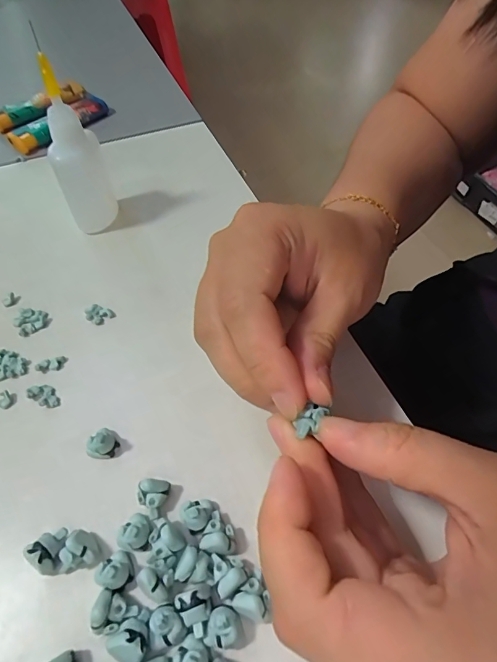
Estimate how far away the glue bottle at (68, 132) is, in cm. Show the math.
Edge pixels: (37, 52), (109, 228)
Real span ≈ 10.3 cm
Span in pixels = sqrt((109 - 37)^2 + (228 - 52)^2) = 190 px
Focal length ≈ 420 px
Distance = focal length * real span / span in pixels = 420 * 10.3 / 190 = 22.8 cm
